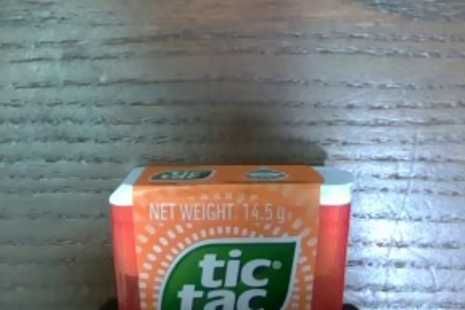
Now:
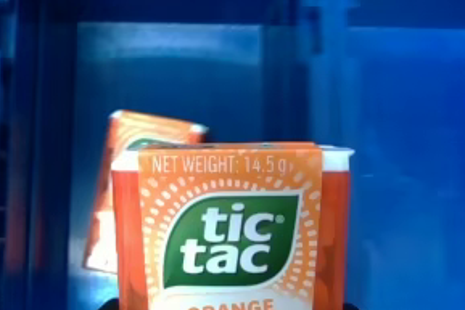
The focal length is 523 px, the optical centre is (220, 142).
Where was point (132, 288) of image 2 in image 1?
moved
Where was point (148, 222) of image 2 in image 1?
moved
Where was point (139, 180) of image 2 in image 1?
moved
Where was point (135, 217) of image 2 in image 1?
moved
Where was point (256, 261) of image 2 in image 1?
moved
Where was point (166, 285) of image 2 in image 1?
moved
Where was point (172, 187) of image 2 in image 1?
moved
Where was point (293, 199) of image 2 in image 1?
moved
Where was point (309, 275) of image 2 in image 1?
moved
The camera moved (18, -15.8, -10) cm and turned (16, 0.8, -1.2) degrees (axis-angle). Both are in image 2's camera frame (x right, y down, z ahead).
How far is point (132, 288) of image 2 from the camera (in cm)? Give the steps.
Match in image 1: it moved, so can't triangulate
Depth ≈ 8.2 cm
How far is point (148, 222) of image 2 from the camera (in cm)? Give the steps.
Match in image 1: it moved, so can't triangulate
Depth ≈ 8.1 cm
